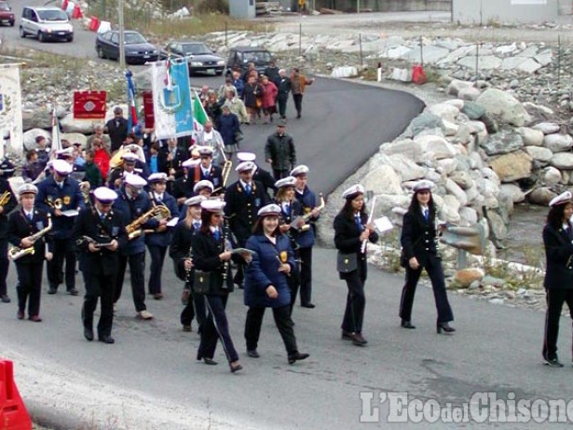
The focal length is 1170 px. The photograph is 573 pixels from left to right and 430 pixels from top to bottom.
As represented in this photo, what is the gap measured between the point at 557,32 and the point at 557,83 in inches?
484

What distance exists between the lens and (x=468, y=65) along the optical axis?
41571mm

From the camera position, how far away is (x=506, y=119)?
31.5 metres

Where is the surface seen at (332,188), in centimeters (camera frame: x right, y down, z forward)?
(89, -51, 2287)

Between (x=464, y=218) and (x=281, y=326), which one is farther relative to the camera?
(x=464, y=218)

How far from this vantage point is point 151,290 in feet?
50.7

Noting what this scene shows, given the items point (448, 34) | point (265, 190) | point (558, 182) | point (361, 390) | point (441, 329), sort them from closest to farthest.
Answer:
point (361, 390)
point (441, 329)
point (265, 190)
point (558, 182)
point (448, 34)

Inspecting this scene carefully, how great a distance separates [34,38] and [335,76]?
647 inches

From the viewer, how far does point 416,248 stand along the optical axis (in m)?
13.3

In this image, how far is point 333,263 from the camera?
17.7 metres

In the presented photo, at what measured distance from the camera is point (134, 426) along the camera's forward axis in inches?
389

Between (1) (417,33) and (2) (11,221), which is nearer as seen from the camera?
(2) (11,221)

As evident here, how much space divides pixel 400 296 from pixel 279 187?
8.21 feet

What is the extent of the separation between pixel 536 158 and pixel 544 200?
2024 millimetres

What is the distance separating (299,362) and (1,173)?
237 inches

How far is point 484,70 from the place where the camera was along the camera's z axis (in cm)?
4054

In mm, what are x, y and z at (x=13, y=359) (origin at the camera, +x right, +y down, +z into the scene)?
(-2887, 1527, 12319)

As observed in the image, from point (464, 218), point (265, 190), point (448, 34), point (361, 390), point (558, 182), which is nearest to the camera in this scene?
point (361, 390)

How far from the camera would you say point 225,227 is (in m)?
13.5

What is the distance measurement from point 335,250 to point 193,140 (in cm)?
504

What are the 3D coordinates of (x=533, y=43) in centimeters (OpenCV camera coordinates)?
(924, -642, 4371)

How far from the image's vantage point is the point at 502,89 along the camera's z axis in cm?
3723
